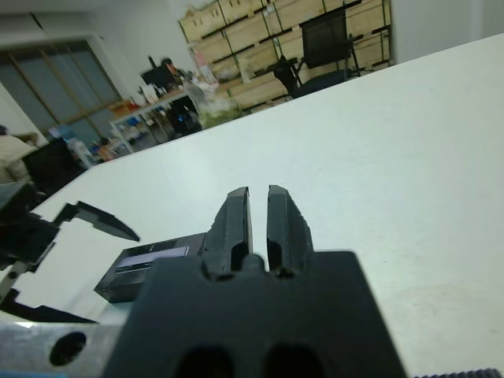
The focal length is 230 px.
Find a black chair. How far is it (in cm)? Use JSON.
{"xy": [327, 43], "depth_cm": 204.1}
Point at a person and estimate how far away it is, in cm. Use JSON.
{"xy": [169, 72], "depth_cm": 343.5}
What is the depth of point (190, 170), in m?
0.48
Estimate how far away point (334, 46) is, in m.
2.03
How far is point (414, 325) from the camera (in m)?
0.14
